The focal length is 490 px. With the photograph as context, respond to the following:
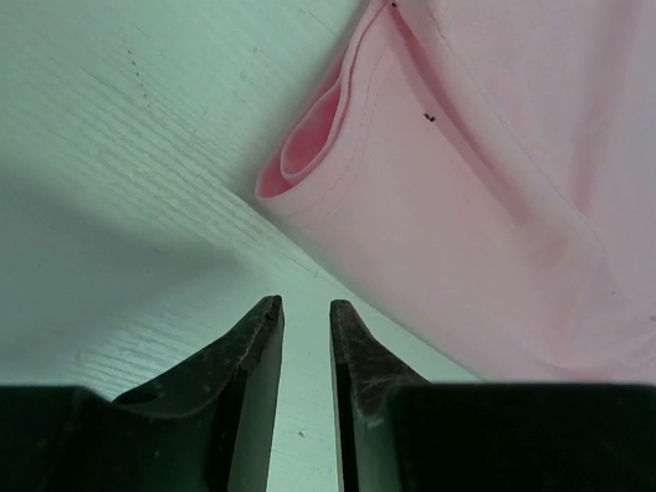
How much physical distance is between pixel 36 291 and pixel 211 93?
7.6 centimetres

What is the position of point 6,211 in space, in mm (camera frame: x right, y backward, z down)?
(-84, -125, -9)

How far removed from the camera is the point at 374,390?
0.076m

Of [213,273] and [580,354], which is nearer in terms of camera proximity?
[213,273]

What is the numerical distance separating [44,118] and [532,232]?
0.229 m

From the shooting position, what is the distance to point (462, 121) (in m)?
0.202

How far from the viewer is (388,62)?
17.9 centimetres

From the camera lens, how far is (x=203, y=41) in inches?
5.67

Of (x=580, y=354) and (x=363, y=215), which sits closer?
(x=363, y=215)

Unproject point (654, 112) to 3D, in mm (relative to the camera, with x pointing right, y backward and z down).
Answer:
(207, -310, -85)

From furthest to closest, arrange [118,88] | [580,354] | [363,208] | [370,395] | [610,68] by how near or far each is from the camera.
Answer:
[580,354] → [610,68] → [363,208] → [118,88] → [370,395]

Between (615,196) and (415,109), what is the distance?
7.25 inches

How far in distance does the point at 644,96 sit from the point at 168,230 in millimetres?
297

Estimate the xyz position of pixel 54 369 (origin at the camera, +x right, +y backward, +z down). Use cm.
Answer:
(-8.0, -14.0, 3.6)

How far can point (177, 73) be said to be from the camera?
142 mm

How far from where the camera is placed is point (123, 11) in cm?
13.1

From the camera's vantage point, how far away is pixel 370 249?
0.630 ft

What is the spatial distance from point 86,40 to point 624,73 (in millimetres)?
282

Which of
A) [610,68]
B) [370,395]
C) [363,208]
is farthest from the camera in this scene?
[610,68]

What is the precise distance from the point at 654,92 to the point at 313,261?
0.261 m

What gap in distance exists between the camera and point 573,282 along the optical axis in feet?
0.980

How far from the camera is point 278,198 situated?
15.7 centimetres

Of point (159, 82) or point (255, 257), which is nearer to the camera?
point (159, 82)
